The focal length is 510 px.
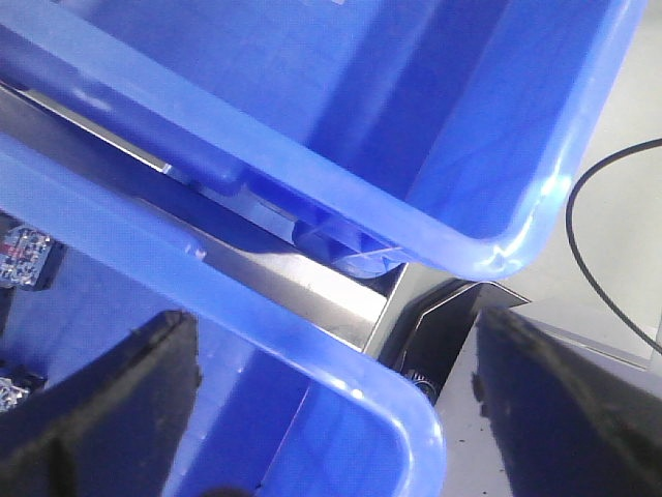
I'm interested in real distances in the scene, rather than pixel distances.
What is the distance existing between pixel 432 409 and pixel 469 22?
31.4 cm

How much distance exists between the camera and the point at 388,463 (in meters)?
0.18

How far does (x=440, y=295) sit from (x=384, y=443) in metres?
1.00

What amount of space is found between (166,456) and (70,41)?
0.13 metres

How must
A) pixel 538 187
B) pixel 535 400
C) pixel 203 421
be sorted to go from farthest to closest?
pixel 203 421, pixel 538 187, pixel 535 400

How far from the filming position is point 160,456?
0.320 ft

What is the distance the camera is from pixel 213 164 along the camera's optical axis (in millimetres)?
188

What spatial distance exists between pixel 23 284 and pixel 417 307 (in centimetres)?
97.4

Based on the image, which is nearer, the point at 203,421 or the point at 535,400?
the point at 535,400

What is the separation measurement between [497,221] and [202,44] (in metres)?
0.23

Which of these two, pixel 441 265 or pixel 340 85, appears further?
pixel 340 85

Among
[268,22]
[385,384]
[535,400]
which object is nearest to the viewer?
[535,400]

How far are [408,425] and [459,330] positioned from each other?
38.01 inches

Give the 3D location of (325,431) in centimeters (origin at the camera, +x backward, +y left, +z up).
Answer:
(-26.2, 0.3, -10.4)

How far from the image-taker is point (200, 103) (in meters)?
0.17

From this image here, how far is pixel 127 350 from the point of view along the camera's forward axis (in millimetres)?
90

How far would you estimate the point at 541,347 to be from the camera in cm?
9.3

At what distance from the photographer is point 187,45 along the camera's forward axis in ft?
1.07

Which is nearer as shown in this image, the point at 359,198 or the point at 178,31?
the point at 359,198

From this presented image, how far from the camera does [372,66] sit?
14.43 inches

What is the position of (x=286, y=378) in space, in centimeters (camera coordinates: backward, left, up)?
(-31.8, 2.8, -9.4)

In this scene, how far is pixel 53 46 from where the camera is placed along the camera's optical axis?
165 mm

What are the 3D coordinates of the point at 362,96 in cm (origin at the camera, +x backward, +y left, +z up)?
(-36.2, -2.2, 9.3)
